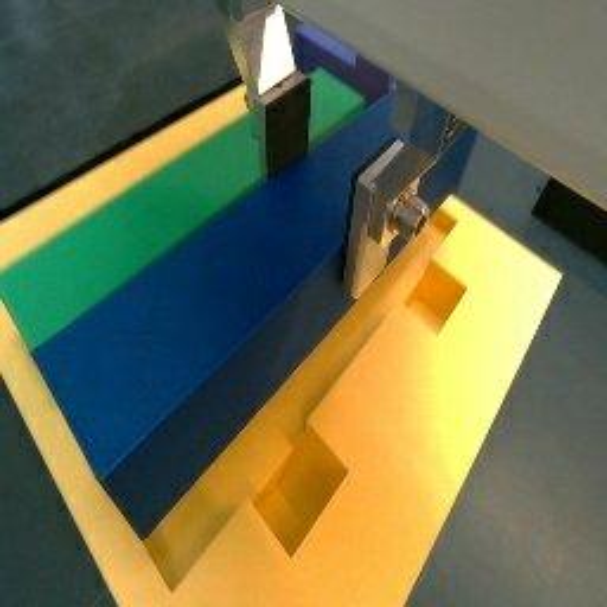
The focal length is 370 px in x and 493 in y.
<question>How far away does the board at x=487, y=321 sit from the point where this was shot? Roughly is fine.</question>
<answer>~186mm.</answer>
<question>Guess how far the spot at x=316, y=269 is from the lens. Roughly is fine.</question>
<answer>~118mm.</answer>
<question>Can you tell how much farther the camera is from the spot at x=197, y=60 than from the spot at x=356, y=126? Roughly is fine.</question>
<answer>~186mm.</answer>
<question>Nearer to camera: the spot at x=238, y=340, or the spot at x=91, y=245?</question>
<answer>The spot at x=238, y=340.</answer>
